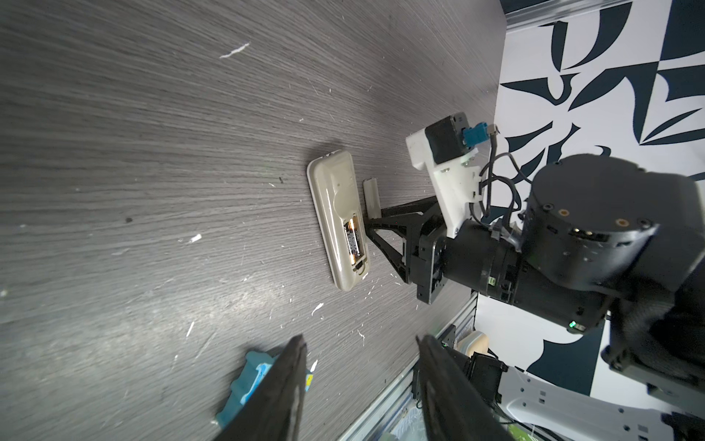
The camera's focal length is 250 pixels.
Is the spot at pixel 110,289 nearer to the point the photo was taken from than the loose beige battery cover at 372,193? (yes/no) Yes
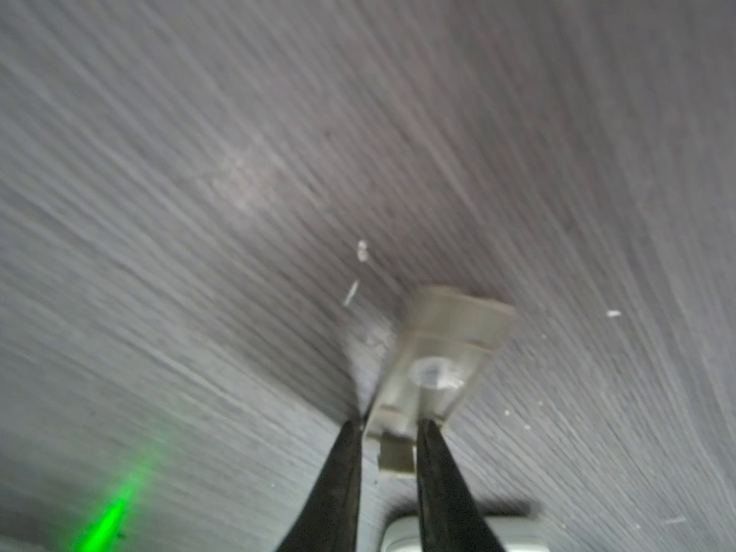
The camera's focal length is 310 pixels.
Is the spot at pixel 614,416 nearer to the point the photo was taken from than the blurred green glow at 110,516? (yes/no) Yes
